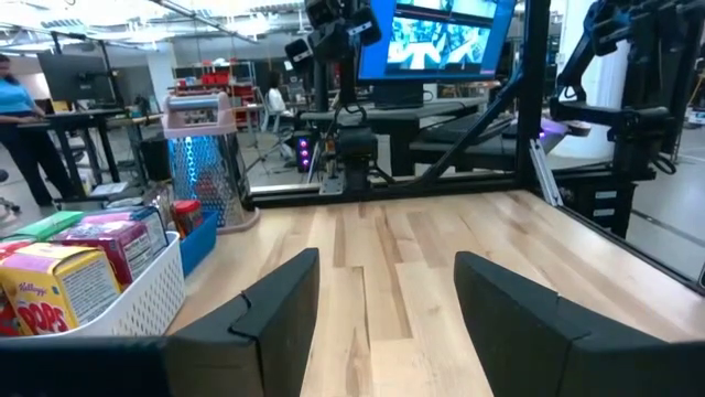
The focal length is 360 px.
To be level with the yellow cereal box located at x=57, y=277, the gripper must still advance 0.134 m.
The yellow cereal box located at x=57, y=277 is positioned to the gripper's left.
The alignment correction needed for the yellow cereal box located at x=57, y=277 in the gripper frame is 0.236 m to the left and 0.090 m down.
